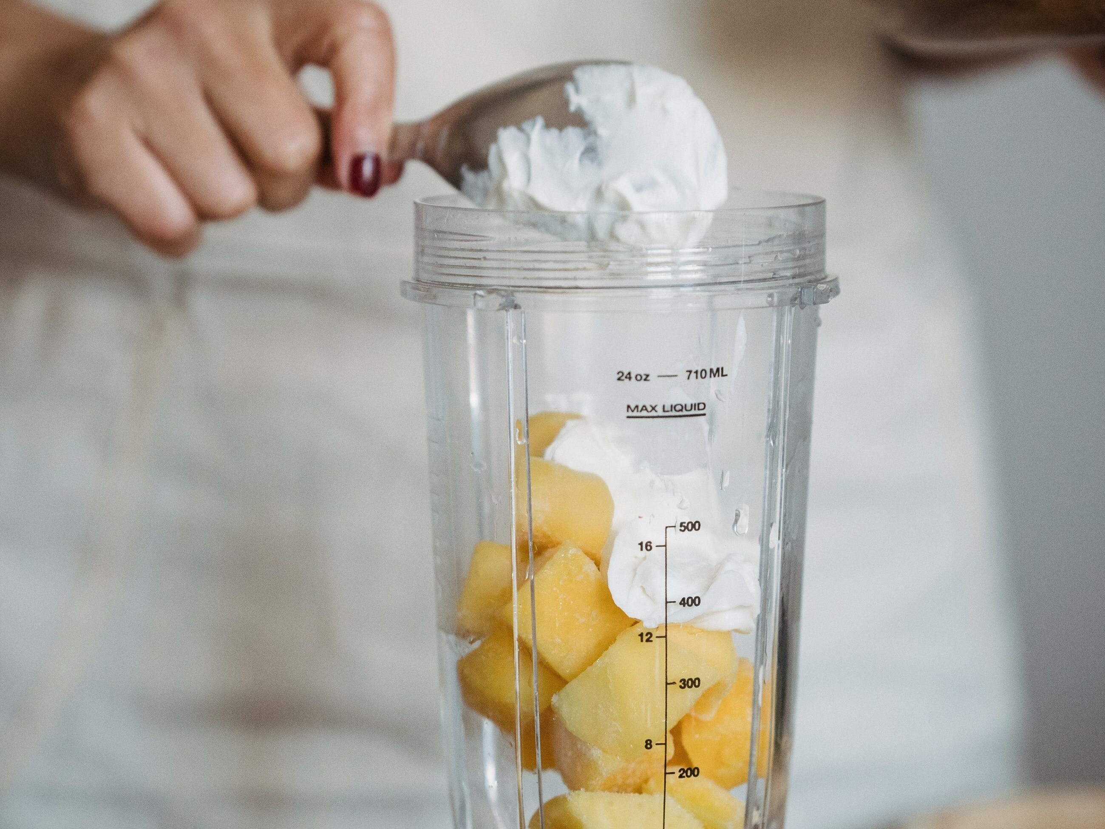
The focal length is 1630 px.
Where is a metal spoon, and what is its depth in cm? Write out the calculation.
Position in the image: (485, 120)
Opposite edges: (390, 160), (618, 61)
Size in pixels = √((618 − 390)² + (160 − 61)²) = 249 px
Physical size ≈ 6.1 cm
Distance = focal length × physical size / size in pixels = 1630 × 6.1 / 249 = 39.9 cm
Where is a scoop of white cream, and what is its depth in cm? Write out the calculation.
Position in the image: (612, 155)
Opposite edges: (464, 177), (721, 137)
Size in pixels = √((721 − 464)² + (177 − 137)²) = 260 px
Physical size ≈ 5.9 cm
Distance = focal length × physical size / size in pixels = 1630 × 5.9 / 260 = 37.0 cm
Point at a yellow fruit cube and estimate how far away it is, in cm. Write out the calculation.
Position in the image: (636, 689)
Opposite edges: (570, 731), (727, 634)
Size in pixels = √((727 − 570)² + (731 − 634)²) = 185 px
Physical size ≈ 4.0 cm
Distance = focal length × physical size / size in pixels = 1630 × 4.0 / 185 = 35.2 cm
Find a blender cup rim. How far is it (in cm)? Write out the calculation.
Position in the image: (621, 255)
Opposite edges: (415, 255), (823, 252)
Size in pixels = √((823 − 415)² + (255 − 252)²) = 408 px
Physical size ≈ 8.9 cm
Distance = focal length × physical size / size in pixels = 1630 × 8.9 / 408 = 35.6 cm
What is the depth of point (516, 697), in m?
0.363
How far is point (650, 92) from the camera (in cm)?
37.1
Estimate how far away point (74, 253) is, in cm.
54.0
